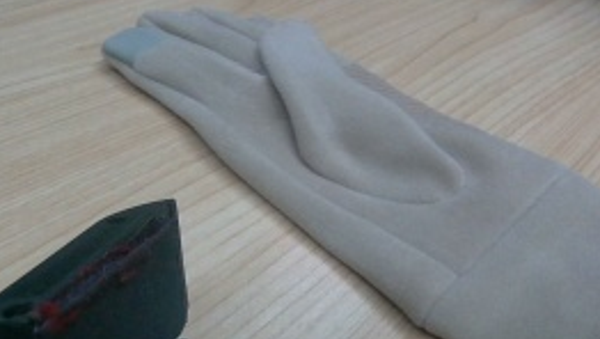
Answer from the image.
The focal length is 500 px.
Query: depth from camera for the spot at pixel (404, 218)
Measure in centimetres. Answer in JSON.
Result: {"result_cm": 16.8}
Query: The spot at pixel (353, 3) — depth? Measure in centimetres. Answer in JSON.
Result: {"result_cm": 29.7}
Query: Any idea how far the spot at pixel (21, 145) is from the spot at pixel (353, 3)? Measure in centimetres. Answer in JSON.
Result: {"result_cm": 18.9}
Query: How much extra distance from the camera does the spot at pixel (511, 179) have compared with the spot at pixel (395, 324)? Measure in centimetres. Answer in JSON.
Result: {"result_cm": 3.5}
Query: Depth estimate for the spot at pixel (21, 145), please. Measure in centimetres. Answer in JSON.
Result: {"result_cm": 19.5}
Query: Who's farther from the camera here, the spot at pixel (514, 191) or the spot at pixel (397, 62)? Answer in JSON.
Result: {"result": "spot at pixel (397, 62)"}
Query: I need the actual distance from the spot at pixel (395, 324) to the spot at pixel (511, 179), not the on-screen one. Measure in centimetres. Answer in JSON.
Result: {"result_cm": 7.4}
